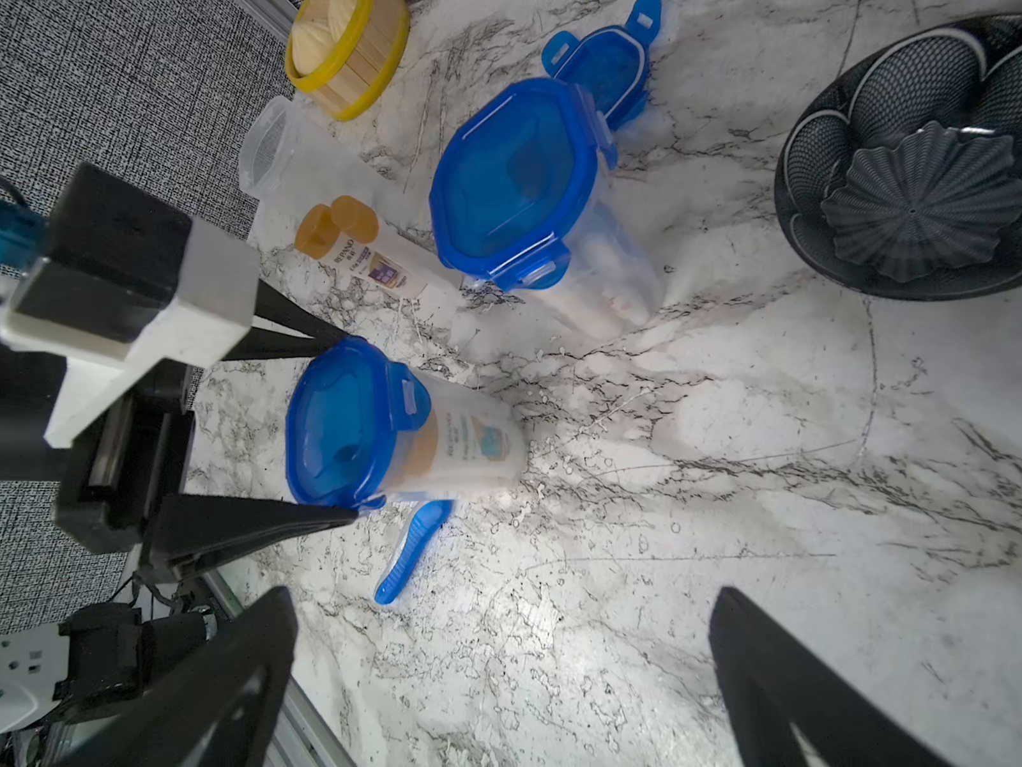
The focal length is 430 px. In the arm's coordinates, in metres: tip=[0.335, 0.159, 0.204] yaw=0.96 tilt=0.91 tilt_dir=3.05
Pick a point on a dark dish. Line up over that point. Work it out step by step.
Dark dish: pixel (955, 158)
Going straight down, the gripper lands at: (684, 552)
Error right in the image ≈ 0.146 m
Error up in the image ≈ 0.173 m
Image right, in the arm's axes = (cos(yaw), sin(yaw)) = (cos(0.96), sin(0.96)) = (0.574, 0.819)
Image up, in the arm's axes = (-sin(yaw), cos(yaw)) = (-0.819, 0.574)
Move = error right × image right + error up × image up = 0.146 × (0.574, 0.819) + 0.173 × (-0.819, 0.574) = (-0.058, 0.219) m
New position = tip + move = (0.335, 0.159) + (-0.058, 0.219) = (0.277, 0.378) m
Distance to move = √((-0.058)² + 0.219²) = 0.227 m
Lined up before moving (within 0.02 m)? 0.227 ≥ 0.02, so no
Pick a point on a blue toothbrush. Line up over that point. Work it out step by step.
Blue toothbrush: pixel (407, 551)
Going straight down, the gripper lands at: (684, 552)
Error right in the image ≈ -0.212 m
Error up in the image ≈ -0.011 m
Image right, in the arm's axes = (cos(yaw), sin(yaw)) = (cos(0.96), sin(0.96)) = (0.574, 0.819)
Image up, in the arm's axes = (-sin(yaw), cos(yaw)) = (-0.819, 0.574)
Move = error right × image right + error up × image up = -0.212 × (0.574, 0.819) + (-0.011) × (-0.819, 0.574) = (-0.113, -0.180) m
New position = tip + move = (0.335, 0.159) + (-0.113, -0.180) = (0.222, -0.021) m
Distance to move = √((-0.113)² + (-0.180)²) = 0.213 m
Lined up before moving (within 0.02 m)? 0.213 ≥ 0.02, so no
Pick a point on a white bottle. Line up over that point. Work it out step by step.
White bottle: pixel (465, 438)
Going straight down, the gripper lands at: (684, 552)
Error right in the image ≈ -0.105 m
Error up in the image ≈ 0.059 m
Image right, in the arm's axes = (cos(yaw), sin(yaw)) = (cos(0.96), sin(0.96)) = (0.574, 0.819)
Image up, in the arm's axes = (-sin(yaw), cos(yaw)) = (-0.819, 0.574)
Move = error right × image right + error up × image up = -0.105 × (0.574, 0.819) + 0.059 × (-0.819, 0.574) = (-0.109, -0.052) m
New position = tip + move = (0.335, 0.159) + (-0.109, -0.052) = (0.226, 0.107) m
Distance to move = √((-0.109)² + (-0.052)²) = 0.121 m
Lined up before moving (within 0.02 m)? 0.121 ≥ 0.02, so no
